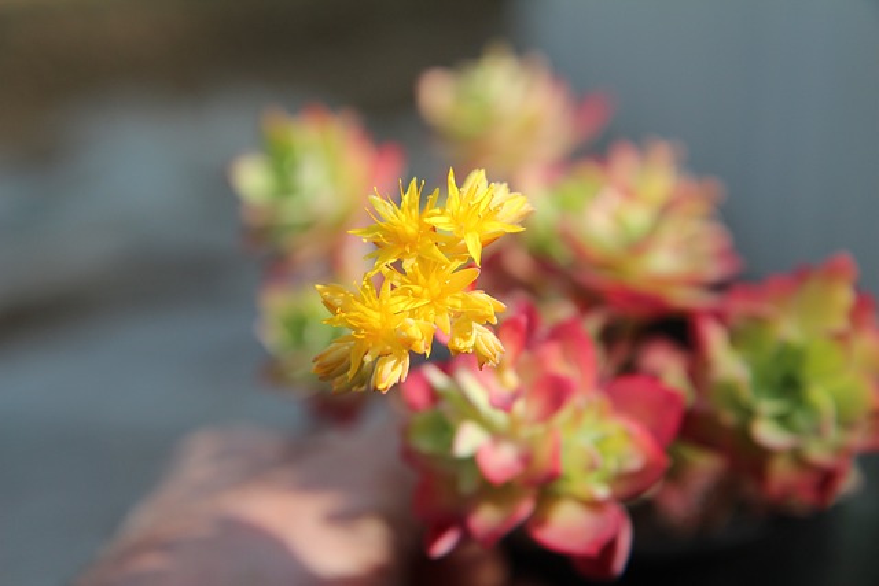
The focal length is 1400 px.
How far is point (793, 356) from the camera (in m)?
0.232
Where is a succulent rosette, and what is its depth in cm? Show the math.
Position in the image: (537, 445)
Edge pixels: (405, 437), (666, 456)
Apparent span = √((666 − 405)² + (456 − 437)²) = 262 px
Real span ≈ 3.9 cm
Distance from the camera = focal length × real span / apparent span = 1400 × 3.9 / 262 = 20.8 cm
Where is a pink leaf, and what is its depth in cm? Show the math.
Position in the image: (576, 526)
Edge pixels: (528, 526), (621, 526)
Apparent span = 621 − 528 = 93 px
Real span ≈ 1.4 cm
Distance from the camera = focal length × real span / apparent span = 1400 × 1.4 / 93 = 21.1 cm
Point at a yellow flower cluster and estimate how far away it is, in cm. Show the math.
Position in the image: (420, 284)
Edge pixels: (341, 389), (495, 183)
Apparent span = √((495 − 341)² + (389 − 183)²) = 257 px
Real span ≈ 3.2 cm
Distance from the camera = focal length × real span / apparent span = 1400 × 3.2 / 257 = 17.4 cm
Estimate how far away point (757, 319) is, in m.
0.236
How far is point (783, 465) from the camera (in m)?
0.227
